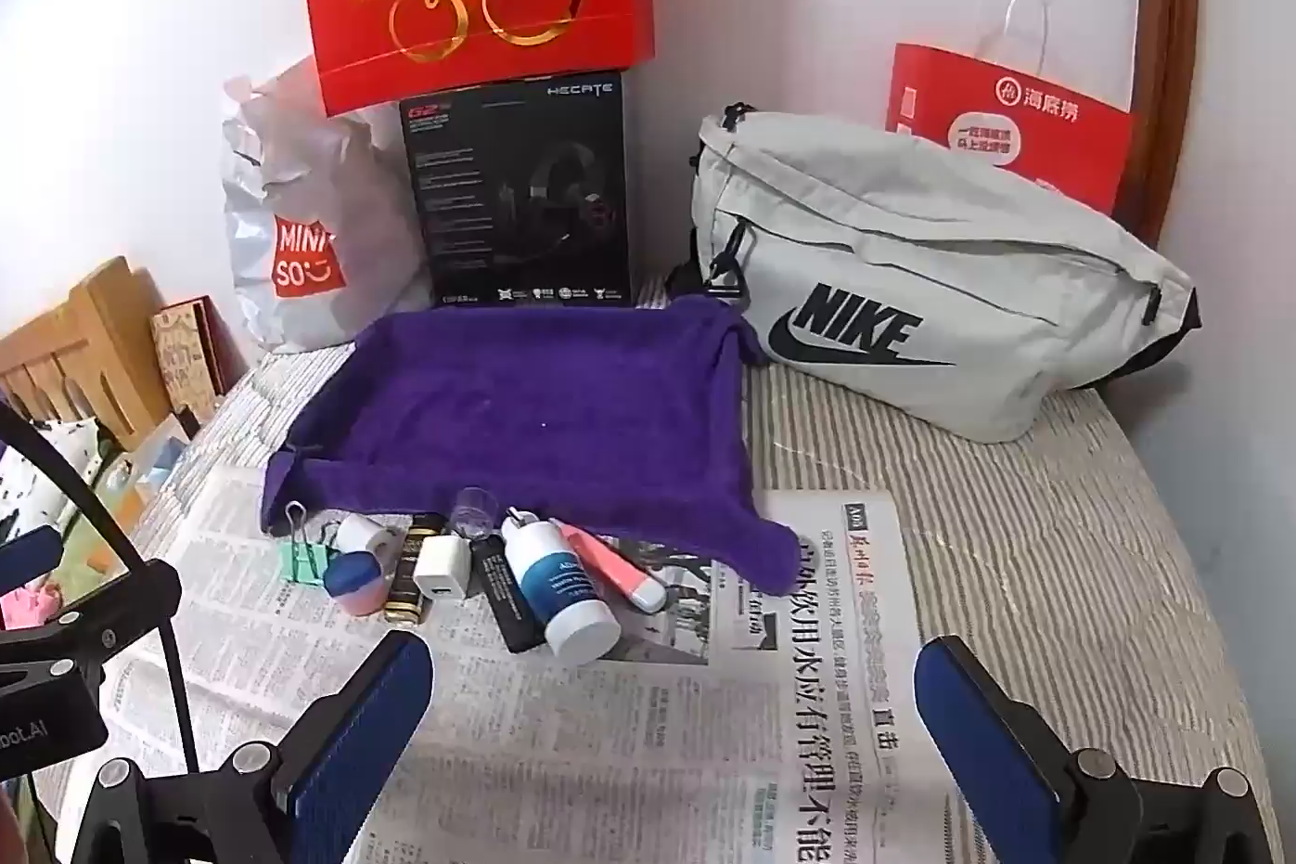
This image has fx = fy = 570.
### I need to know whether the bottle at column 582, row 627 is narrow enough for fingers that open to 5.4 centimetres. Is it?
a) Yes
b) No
a

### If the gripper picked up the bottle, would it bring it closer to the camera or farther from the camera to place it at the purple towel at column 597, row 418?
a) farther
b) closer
a

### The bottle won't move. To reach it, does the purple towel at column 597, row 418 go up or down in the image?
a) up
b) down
b

